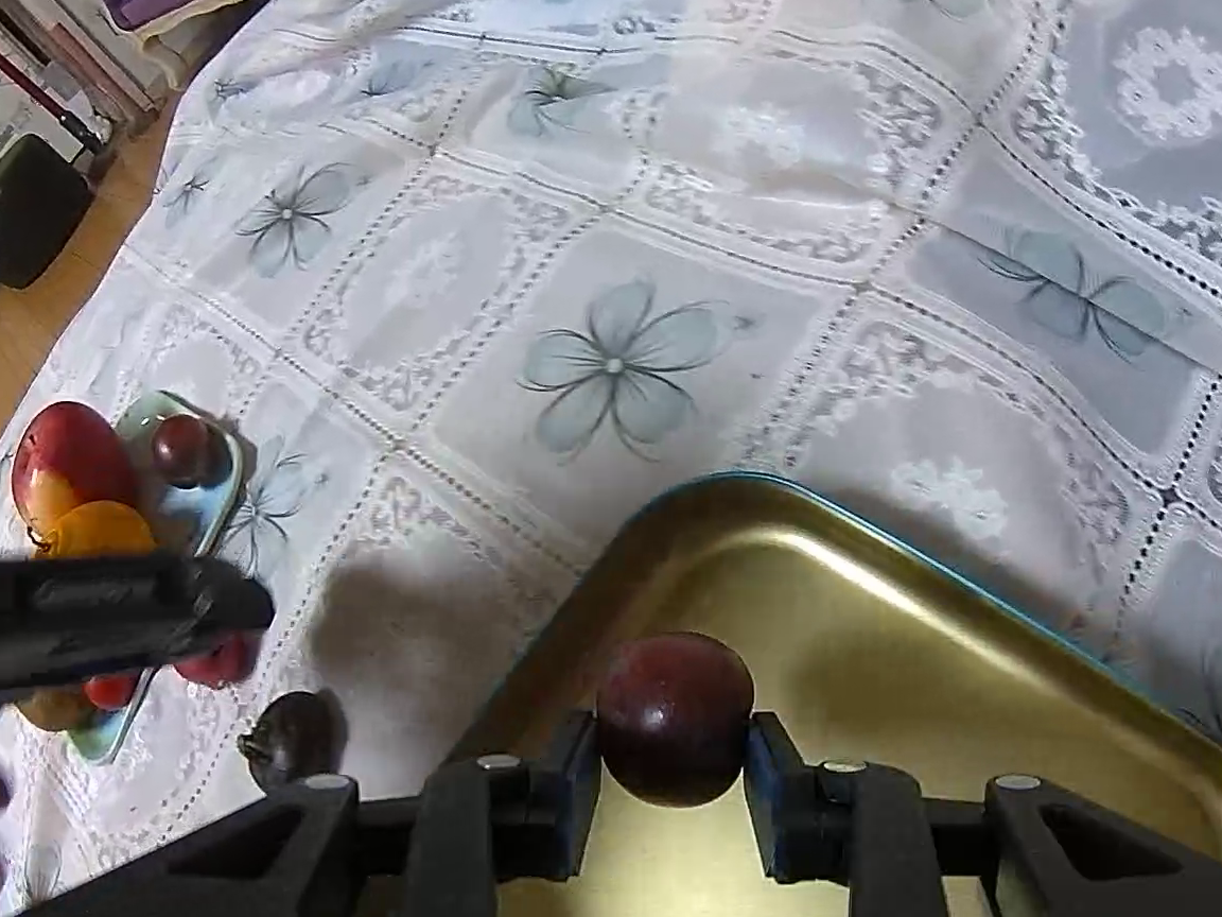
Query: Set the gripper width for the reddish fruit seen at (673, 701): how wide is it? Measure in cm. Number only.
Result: 2.5
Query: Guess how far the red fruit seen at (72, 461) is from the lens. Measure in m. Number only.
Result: 0.313
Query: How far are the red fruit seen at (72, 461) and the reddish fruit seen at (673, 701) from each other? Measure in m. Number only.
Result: 0.364
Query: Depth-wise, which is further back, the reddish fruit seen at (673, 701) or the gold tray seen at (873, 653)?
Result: gold tray
